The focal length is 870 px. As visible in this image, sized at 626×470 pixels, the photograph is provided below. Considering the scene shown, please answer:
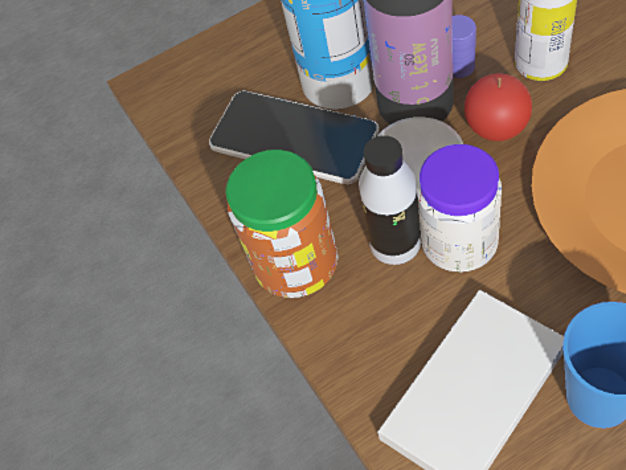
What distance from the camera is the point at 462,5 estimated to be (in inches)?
36.47

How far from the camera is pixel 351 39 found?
0.804 meters

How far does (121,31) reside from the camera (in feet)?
6.396

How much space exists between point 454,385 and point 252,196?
219 millimetres

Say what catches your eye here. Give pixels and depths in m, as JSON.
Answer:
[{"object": "bottle", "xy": [389, 201], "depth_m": 0.689}, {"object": "cup", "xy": [613, 362], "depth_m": 0.672}, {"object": "cylinder", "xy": [463, 47], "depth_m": 0.837}, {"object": "can", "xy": [547, 11], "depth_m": 0.774}]

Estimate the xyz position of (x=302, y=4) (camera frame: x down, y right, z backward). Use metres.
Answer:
(-0.200, -0.008, -0.764)

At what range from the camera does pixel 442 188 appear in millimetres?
681

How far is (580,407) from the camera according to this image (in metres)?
0.639

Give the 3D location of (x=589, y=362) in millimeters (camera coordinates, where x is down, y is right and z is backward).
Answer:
(102, 222, -677)

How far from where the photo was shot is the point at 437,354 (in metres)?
0.695

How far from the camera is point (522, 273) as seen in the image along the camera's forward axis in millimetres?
746

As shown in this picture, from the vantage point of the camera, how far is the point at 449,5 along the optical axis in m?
0.740

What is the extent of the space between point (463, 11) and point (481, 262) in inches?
12.51
